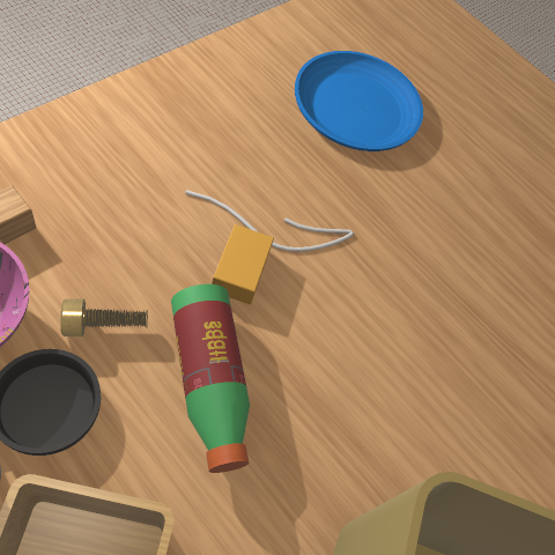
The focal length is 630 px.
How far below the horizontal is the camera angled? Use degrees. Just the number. 59
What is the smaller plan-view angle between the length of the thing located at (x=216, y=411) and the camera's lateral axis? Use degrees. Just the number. 78
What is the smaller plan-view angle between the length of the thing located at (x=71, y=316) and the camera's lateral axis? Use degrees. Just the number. 4
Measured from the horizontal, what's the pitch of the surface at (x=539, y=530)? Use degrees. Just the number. 90
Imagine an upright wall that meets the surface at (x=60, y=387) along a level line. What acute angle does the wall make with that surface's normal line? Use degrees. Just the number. 0
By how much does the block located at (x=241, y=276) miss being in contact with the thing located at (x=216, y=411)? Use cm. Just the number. 1.1
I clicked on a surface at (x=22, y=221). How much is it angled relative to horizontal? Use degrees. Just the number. 89
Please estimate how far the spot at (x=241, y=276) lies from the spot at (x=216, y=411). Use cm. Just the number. 12.8
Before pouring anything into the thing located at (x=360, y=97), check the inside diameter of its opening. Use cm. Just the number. 13.9
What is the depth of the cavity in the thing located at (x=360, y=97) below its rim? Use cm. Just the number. 1.4
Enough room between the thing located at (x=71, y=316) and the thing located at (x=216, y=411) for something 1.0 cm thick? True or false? true
